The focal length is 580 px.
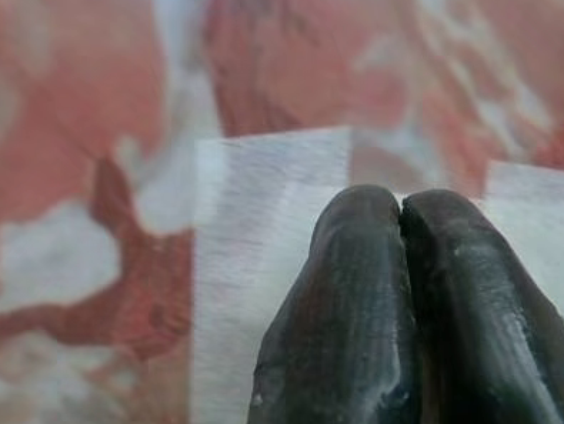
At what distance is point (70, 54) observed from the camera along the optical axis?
124 millimetres

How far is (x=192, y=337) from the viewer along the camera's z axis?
5.27 inches

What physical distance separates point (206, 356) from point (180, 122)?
0.054m

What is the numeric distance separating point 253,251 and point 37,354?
0.174 feet

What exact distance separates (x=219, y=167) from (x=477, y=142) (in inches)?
2.35

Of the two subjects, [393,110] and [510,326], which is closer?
[510,326]

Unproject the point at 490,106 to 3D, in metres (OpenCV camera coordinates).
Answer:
(0.048, -0.025, 0.129)

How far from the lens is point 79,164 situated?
127 millimetres

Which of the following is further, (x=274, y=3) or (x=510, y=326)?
(x=274, y=3)

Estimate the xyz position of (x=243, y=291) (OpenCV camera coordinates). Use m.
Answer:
(-0.009, 0.018, 0.133)

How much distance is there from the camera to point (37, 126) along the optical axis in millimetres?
126

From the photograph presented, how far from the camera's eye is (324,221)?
0.102 meters

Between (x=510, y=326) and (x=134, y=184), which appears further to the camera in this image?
(x=134, y=184)

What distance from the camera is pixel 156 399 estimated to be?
13.6 centimetres

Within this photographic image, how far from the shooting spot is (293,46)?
125 millimetres

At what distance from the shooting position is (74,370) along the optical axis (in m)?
0.134

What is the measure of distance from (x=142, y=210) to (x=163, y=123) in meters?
0.020

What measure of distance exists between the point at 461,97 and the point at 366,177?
0.029 metres

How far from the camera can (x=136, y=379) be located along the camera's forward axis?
0.442 feet

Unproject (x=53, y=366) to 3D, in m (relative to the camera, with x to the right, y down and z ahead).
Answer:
(-0.051, 0.035, 0.134)

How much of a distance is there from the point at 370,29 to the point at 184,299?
2.89 inches
